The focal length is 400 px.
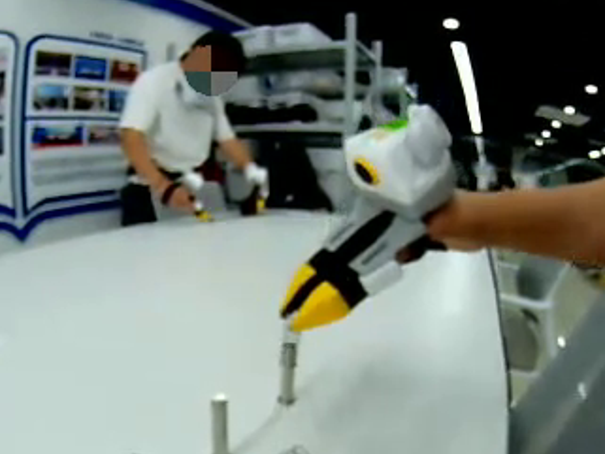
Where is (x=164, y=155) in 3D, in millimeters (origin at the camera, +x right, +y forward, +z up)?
(-537, 1528, 306)

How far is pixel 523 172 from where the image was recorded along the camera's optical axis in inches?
193.24

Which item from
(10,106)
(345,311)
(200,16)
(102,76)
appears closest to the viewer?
(345,311)

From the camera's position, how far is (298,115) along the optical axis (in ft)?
8.504

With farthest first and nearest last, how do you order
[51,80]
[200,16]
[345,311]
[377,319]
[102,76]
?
[200,16]
[102,76]
[51,80]
[377,319]
[345,311]

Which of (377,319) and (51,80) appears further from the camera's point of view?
(51,80)

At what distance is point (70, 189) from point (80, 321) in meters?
2.152

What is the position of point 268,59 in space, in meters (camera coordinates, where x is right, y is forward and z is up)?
(-0.223, 2.815, 1.273)

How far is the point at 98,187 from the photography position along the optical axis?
2.452m

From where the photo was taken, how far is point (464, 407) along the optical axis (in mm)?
341

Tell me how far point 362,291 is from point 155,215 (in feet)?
4.714

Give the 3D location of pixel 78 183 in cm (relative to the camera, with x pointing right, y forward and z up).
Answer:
(-142.1, 230.2, 34.9)

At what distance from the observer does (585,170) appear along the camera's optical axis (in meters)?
4.560

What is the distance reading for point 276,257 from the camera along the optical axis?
0.938 m

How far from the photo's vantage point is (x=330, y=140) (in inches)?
107.61

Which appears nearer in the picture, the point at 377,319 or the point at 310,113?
the point at 377,319

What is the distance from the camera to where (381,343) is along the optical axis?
0.483 metres

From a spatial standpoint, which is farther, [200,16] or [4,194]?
[200,16]

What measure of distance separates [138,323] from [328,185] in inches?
85.37

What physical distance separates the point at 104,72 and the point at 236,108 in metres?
0.956

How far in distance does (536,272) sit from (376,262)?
1082 millimetres

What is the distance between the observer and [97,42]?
2257 mm

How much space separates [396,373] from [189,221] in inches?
48.67
